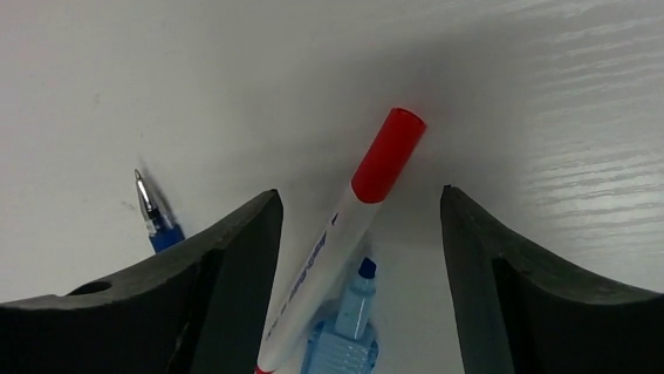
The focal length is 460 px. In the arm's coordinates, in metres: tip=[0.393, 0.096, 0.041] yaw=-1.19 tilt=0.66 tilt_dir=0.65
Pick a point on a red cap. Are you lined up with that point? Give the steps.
Red cap: pixel (389, 156)
Where the gripper would land if it went straight down: (363, 194)
Offset right in the picture ≈ 0.008 m
Offset up in the picture ≈ 0.013 m
Picture right, in the arm's axes = (cos(yaw), sin(yaw)) = (cos(-1.19), sin(-1.19)) = (0.372, -0.928)
Picture up, in the arm's axes = (-sin(yaw), cos(yaw)) = (0.928, 0.372)
Move = offset right × picture right + offset up × picture up = 0.008 × (0.372, -0.928) + 0.013 × (0.928, 0.372) = (0.015, -0.003) m
Goal = tip + move = (0.393, 0.096) + (0.015, -0.003) = (0.408, 0.093) m
Distance to move = √(0.015² + (-0.003)²) = 0.015 m
Lined up (within 0.02 m)? 0.015 < 0.02, so yes
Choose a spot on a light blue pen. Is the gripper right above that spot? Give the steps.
Light blue pen: pixel (340, 352)
Where the gripper would land if it went straight down: (363, 194)
Offset right in the picture ≈ -0.011 m
Offset up in the picture ≈ -0.066 m
Picture right, in the arm's axes = (cos(yaw), sin(yaw)) = (cos(-1.19), sin(-1.19)) = (0.372, -0.928)
Picture up, in the arm's axes = (-sin(yaw), cos(yaw)) = (0.928, 0.372)
Move = offset right × picture right + offset up × picture up = -0.011 × (0.372, -0.928) + (-0.066) × (0.928, 0.372) = (-0.065, -0.014) m
Goal = tip + move = (0.393, 0.096) + (-0.065, -0.014) = (0.328, 0.082) m
Distance to move = √((-0.065)² + (-0.014)²) = 0.066 m
Lined up (within 0.02 m)? 0.066 ≥ 0.02, so no
